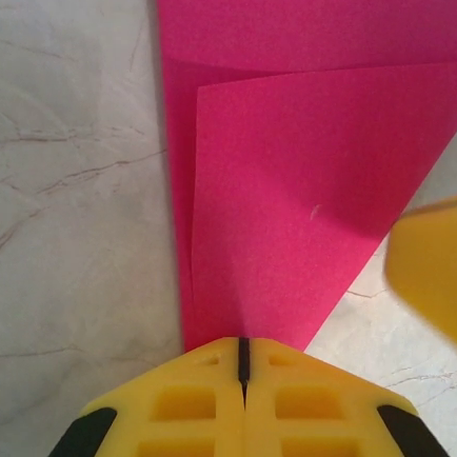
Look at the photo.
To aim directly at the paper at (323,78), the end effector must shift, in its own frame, up.
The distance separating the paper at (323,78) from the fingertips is 64 millimetres.
